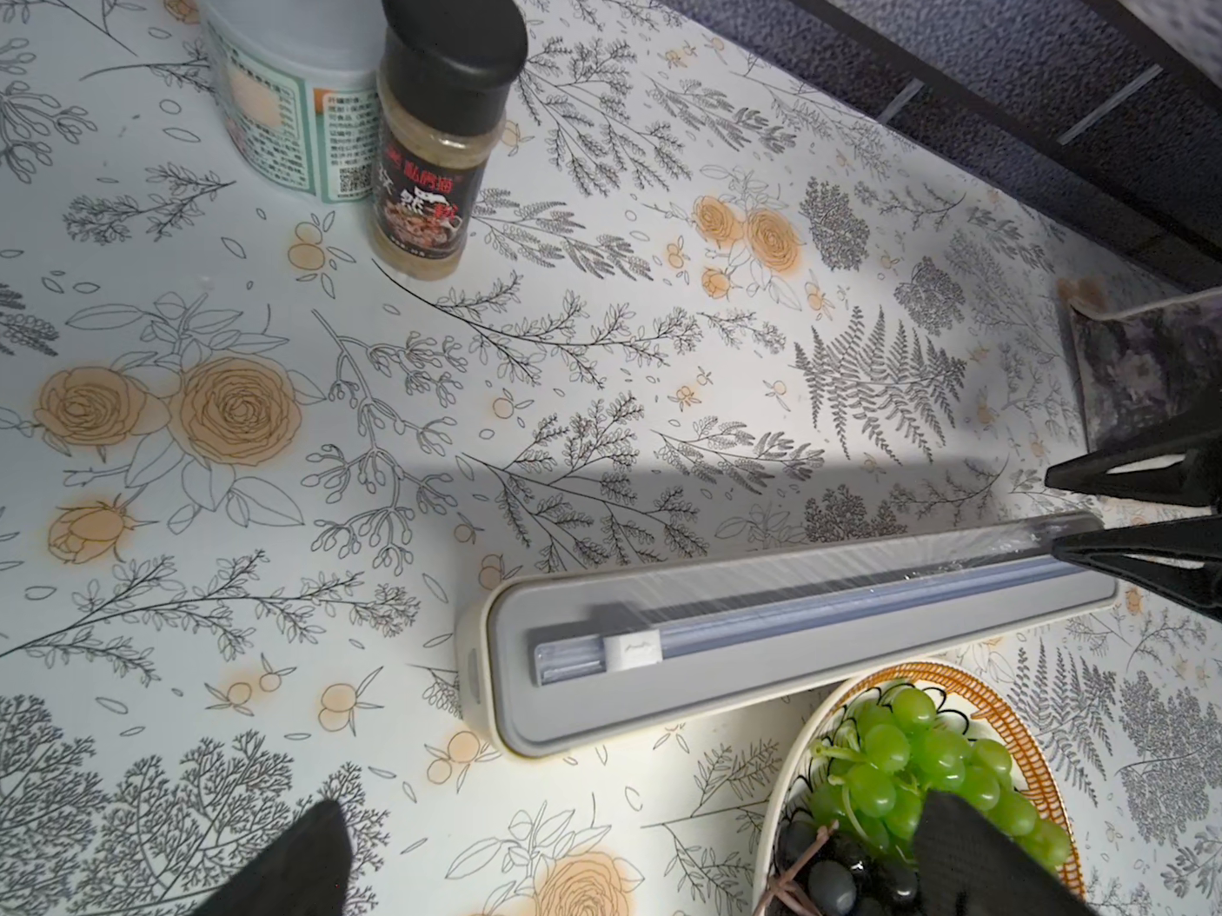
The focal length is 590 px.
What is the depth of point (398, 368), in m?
0.242
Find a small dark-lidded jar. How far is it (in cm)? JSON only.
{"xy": [456, 43], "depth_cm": 16.2}
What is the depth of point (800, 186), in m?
0.378
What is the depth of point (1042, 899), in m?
0.070
